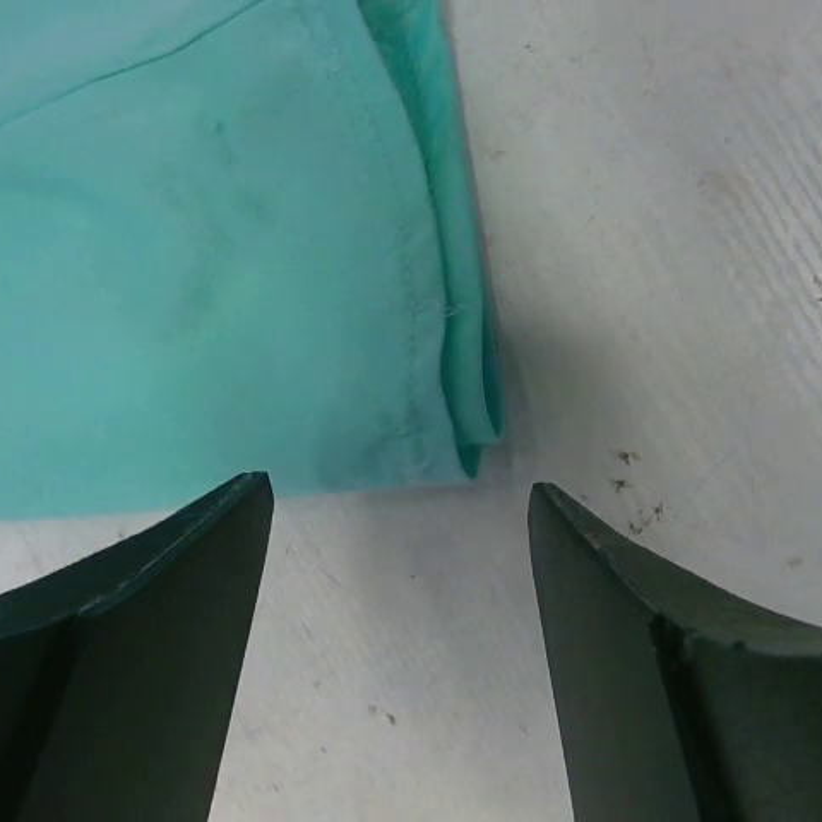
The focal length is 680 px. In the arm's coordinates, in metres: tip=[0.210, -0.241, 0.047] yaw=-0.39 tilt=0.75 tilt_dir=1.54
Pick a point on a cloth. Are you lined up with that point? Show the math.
Cloth: at (177, 256)
Spot straight below the gripper: (440, 461)
Offset right in the image ≈ -0.082 m
Offset up in the image ≈ 0.054 m
Image right, in the arm's axes = (cos(yaw), sin(yaw)) = (cos(-0.39), sin(-0.39)) = (0.925, -0.380)
Image up, in the arm's axes = (-sin(yaw), cos(yaw)) = (0.380, 0.925)
Move = offset right × image right + offset up × image up = -0.082 × (0.925, -0.380) + 0.054 × (0.380, 0.925) = (-0.055, 0.081) m
Goal = tip + move = (0.210, -0.241) + (-0.055, 0.081) = (0.155, -0.160) m
Length of the move = √((-0.055)² + 0.081²) = 0.098 m
Lined up (within 0.02 m)? 0.098 ≥ 0.02, so no
